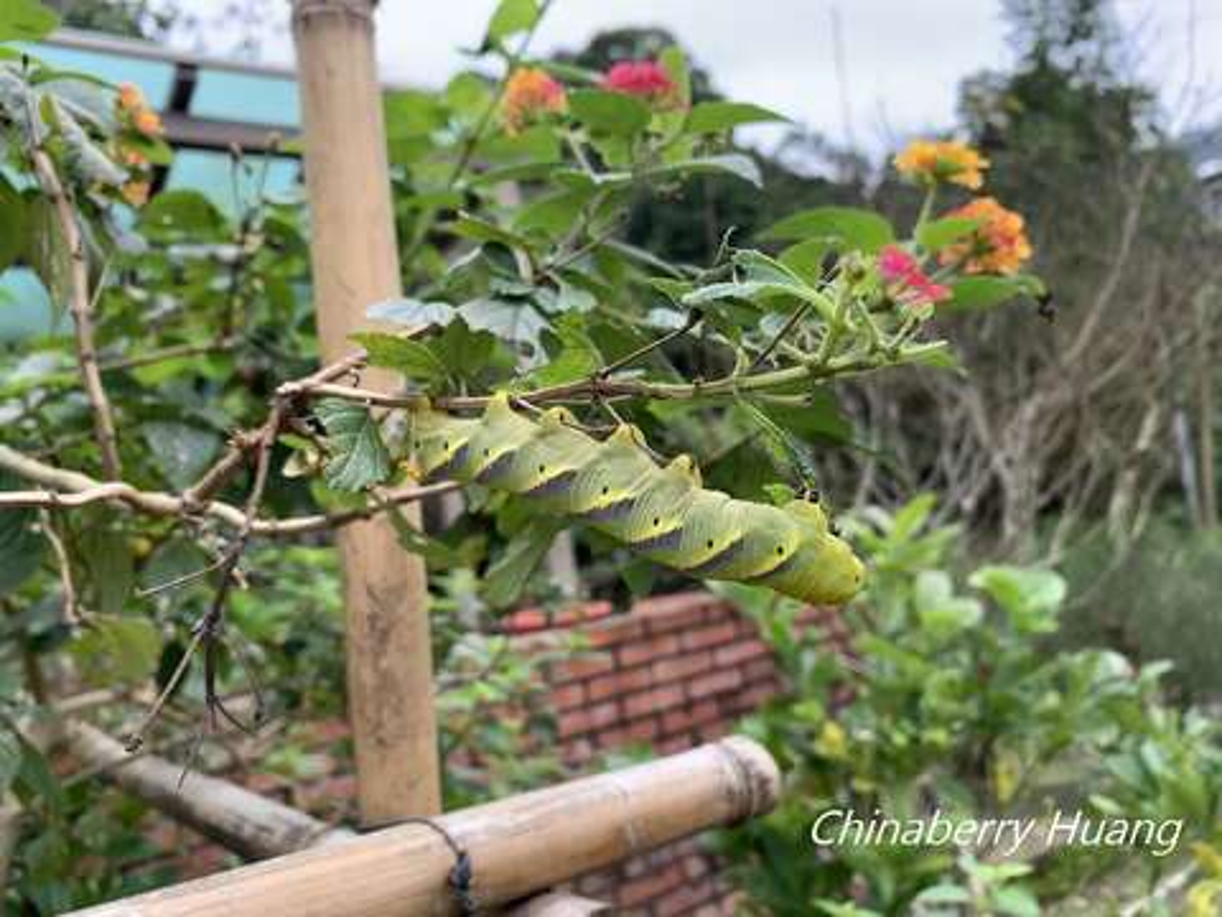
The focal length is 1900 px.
Q1. How long is the yellow flower seen at [943, 164] physically? In inches, please.
A1. Estimated 0.9 inches.

Q2. Find the true width of the plant stem seen at [82, 314]. In inches, please.
A2. I'd estimate 0.2 inches.

Q3. What's the depth of the green leaf seen at [836, 227] in this frame? In inches, please.
A3. About 17.4 inches.

